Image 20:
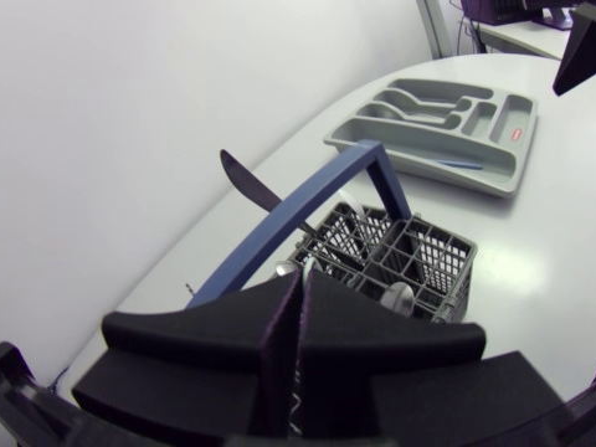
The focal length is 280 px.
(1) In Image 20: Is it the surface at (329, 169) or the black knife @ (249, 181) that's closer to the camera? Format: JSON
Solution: {"value": "surface at (329, 169)"}
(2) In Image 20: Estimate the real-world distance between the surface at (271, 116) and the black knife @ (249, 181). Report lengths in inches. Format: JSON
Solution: {"value_in": 20.7}
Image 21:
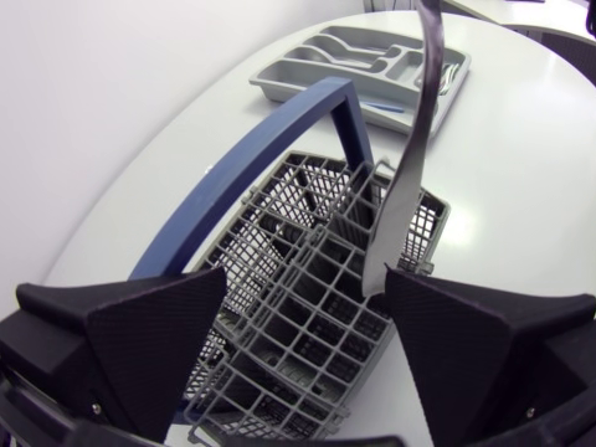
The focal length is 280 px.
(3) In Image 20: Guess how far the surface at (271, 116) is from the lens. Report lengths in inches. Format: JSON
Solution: {"value_in": 27.4}
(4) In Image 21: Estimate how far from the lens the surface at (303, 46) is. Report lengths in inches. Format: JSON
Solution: {"value_in": 20.4}
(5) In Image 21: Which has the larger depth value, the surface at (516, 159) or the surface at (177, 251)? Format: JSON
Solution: {"value": "surface at (516, 159)"}
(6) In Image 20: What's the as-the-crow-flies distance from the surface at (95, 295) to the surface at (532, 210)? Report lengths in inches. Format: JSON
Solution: {"value_in": 33.9}
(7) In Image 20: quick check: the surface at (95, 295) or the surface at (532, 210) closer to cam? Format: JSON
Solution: {"value": "surface at (532, 210)"}
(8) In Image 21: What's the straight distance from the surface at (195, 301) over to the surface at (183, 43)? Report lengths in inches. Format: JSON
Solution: {"value_in": 27.6}
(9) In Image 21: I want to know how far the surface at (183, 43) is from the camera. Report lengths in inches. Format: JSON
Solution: {"value_in": 21.5}
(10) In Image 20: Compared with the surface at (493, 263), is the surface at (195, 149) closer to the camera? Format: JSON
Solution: {"value": false}
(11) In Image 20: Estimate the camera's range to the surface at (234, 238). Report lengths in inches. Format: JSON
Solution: {"value_in": 21.0}
